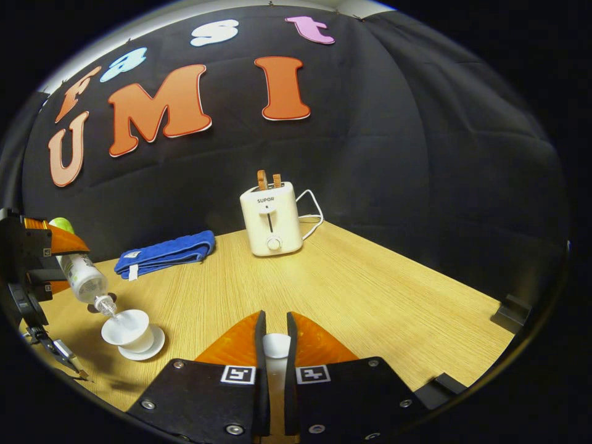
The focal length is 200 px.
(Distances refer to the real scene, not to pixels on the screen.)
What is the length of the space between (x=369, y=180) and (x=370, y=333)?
0.647 meters

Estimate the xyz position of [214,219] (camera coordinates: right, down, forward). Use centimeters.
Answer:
(-28.9, -1.2, 66.4)

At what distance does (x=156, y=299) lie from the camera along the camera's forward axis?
0.305m

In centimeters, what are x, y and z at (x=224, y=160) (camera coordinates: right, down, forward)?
(-23.4, -23.7, 59.8)

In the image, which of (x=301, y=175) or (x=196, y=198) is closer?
(x=196, y=198)

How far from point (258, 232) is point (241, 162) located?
0.322 metres

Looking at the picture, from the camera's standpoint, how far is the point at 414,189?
0.643 m

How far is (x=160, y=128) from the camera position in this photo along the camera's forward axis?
471 mm

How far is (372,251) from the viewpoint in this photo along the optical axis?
0.407 metres

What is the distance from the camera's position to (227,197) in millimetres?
651

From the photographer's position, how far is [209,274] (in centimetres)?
41.0

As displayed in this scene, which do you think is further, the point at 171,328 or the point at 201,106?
the point at 201,106

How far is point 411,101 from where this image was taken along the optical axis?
0.515m

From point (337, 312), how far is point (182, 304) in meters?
0.269

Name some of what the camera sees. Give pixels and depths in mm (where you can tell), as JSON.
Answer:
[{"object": "wooden table", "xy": [370, 296], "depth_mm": 263}, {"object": "tilted water bottle", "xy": [84, 280]}, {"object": "cream toaster", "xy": [271, 217], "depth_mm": 439}, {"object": "folded blue towel", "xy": [167, 253], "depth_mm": 500}, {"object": "white teacup lid", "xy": [275, 345]}]

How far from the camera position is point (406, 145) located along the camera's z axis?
59.9 cm

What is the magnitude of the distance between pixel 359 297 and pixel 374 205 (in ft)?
1.814
